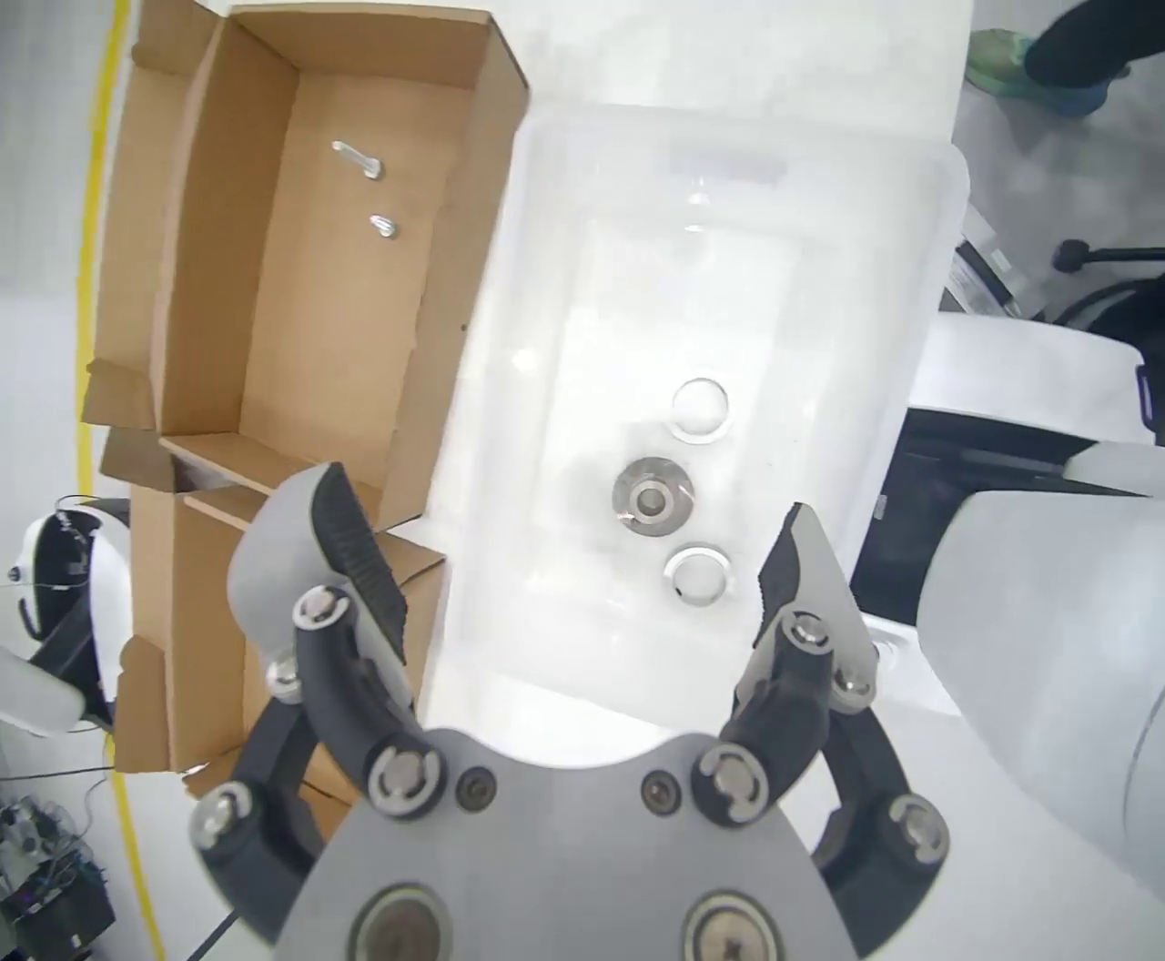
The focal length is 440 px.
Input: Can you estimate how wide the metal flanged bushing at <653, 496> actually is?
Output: Probably around 5.4 cm.
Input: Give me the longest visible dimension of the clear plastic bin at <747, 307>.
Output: Best guess, 42.2 cm.
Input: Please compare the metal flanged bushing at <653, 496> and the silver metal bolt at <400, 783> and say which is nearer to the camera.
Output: The silver metal bolt is nearer the lens.
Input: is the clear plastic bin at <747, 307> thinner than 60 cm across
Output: yes
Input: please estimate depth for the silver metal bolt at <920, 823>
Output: Around 6.0 cm.
